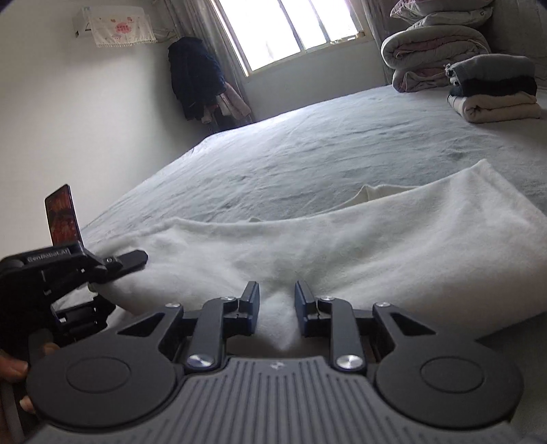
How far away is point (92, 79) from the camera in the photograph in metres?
1.443

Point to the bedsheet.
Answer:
(307, 153)

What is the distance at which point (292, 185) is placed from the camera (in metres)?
0.374

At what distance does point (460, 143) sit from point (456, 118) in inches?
7.32

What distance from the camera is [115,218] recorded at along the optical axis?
2.487ft

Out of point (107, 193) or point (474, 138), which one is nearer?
point (474, 138)

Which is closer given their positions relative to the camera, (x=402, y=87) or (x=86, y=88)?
(x=402, y=87)

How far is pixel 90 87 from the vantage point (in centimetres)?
144.1

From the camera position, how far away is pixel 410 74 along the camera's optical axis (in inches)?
29.64

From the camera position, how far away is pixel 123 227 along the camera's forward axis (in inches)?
22.70

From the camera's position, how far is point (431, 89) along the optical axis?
0.725 meters

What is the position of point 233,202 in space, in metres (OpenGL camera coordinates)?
(-0.066, 0.039, -0.401)

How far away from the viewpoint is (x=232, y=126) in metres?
2.613

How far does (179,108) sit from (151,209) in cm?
228.5

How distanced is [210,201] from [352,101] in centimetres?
107.4

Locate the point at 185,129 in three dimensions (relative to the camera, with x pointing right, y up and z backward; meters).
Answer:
(-0.957, 1.041, -2.465)

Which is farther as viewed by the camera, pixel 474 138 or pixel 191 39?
pixel 191 39

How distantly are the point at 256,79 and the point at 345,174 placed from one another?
8.451 feet
